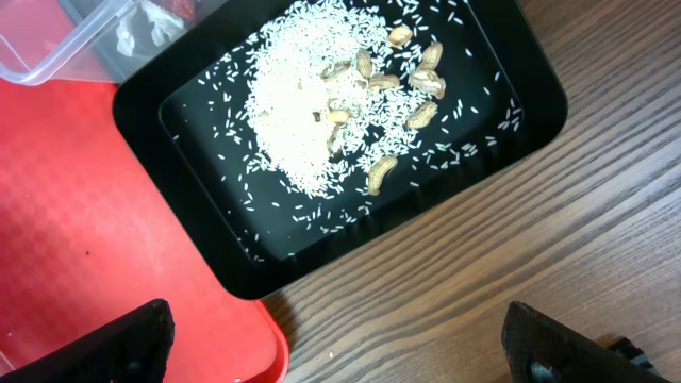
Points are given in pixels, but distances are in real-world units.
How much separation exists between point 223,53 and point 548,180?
266 millimetres

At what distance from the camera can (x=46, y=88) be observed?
0.957 ft

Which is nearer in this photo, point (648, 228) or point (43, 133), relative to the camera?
point (648, 228)

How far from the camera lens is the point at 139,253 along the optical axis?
12.21 inches

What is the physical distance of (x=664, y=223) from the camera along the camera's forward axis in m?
0.255

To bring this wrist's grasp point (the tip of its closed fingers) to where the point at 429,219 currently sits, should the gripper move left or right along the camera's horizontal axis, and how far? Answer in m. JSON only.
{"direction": "right", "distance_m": 0.074}

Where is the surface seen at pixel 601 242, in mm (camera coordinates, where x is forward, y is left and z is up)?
(263, -203, -39)

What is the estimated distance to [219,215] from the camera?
292mm

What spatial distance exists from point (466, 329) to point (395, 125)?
18.1 centimetres

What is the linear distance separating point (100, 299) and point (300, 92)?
27.3cm

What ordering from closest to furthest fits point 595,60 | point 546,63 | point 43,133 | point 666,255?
point 546,63
point 595,60
point 666,255
point 43,133

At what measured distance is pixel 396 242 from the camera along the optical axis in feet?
0.926

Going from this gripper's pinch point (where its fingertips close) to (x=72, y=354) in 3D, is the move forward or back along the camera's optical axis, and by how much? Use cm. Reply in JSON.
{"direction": "back", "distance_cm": 3.2}

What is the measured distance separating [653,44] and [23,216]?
20.78 inches

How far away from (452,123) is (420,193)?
0.057 metres

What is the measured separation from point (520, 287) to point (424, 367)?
0.108 metres

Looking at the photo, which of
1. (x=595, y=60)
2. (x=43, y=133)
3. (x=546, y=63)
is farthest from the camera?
(x=43, y=133)

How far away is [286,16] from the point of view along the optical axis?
256 millimetres

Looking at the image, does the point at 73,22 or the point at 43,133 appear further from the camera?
the point at 43,133

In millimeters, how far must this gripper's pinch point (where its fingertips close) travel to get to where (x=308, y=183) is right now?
189

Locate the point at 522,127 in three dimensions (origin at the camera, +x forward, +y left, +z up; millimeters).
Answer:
(250, -136, 47)

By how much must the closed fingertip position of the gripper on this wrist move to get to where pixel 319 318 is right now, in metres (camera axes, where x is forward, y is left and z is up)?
(0.209, 0.015, -0.078)

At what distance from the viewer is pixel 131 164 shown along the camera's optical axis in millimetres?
295

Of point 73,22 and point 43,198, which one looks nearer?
point 73,22

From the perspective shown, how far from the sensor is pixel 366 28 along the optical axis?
25.1cm

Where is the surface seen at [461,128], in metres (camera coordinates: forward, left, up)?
(0.257, -0.093, 0.047)

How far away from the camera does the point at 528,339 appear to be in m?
0.082
